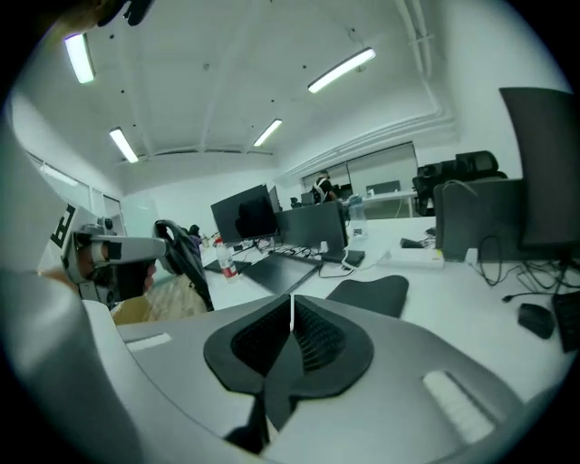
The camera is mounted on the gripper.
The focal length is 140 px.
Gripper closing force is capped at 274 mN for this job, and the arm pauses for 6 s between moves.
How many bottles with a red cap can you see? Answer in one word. One
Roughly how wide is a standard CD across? About 12 centimetres
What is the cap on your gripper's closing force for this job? 274 mN
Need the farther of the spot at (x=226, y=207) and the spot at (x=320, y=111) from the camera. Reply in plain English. The more distant is the spot at (x=320, y=111).
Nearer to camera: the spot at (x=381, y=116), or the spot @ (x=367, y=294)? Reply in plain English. Should be the spot @ (x=367, y=294).
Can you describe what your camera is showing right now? A fisheye view shows a bright room with white desks holding monitors, cables, bottles and a computer mouse, with dark gripper jaws in the foreground.
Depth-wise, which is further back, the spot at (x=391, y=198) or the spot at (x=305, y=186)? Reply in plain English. the spot at (x=305, y=186)
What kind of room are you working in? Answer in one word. Office
